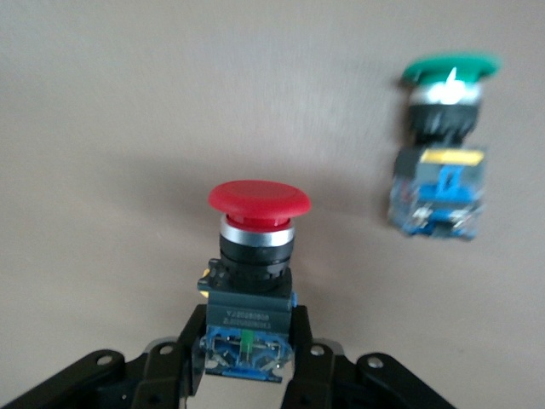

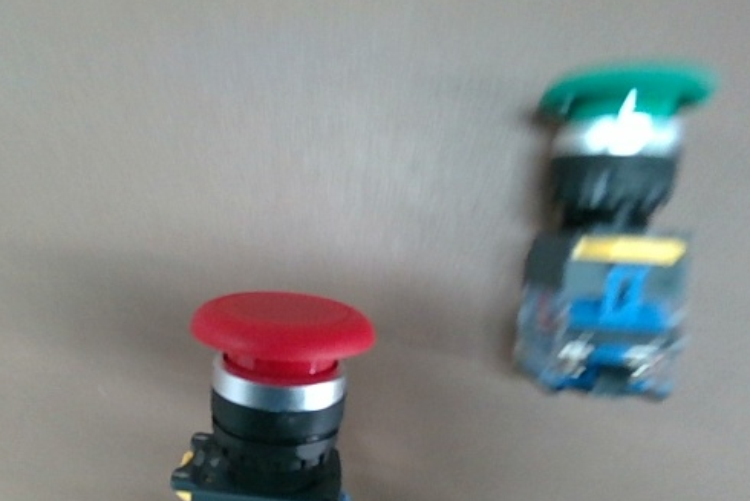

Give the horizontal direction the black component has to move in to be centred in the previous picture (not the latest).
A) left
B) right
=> A
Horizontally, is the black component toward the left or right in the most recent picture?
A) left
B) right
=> B
